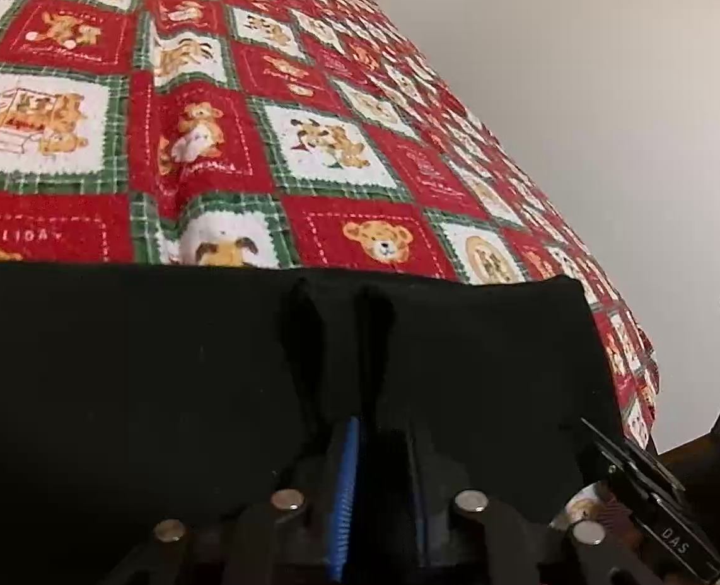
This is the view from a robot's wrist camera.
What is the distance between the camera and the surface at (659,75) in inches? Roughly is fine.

39

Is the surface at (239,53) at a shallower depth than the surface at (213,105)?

no

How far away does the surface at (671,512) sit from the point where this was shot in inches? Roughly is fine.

5

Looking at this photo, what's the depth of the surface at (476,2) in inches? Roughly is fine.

62

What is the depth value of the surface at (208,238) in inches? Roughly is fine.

6

